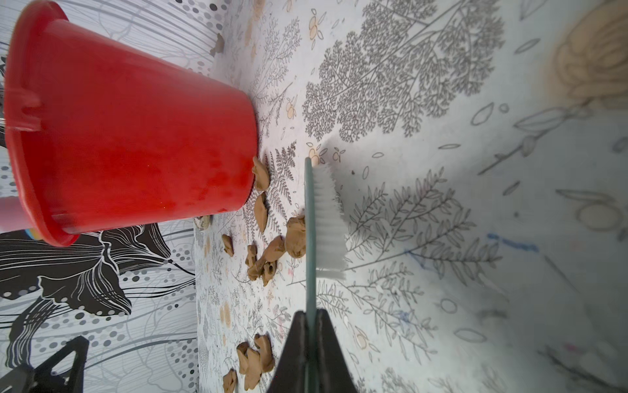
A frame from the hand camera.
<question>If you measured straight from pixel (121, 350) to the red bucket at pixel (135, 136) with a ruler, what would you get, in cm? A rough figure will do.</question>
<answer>70</answer>
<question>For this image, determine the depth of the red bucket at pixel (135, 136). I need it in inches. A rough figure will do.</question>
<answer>7</answer>
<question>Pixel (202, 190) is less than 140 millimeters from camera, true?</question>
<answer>no</answer>
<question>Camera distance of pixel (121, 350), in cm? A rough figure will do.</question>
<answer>59</answer>
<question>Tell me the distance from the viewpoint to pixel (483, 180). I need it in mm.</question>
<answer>86</answer>
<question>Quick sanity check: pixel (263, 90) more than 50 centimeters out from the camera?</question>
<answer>no</answer>
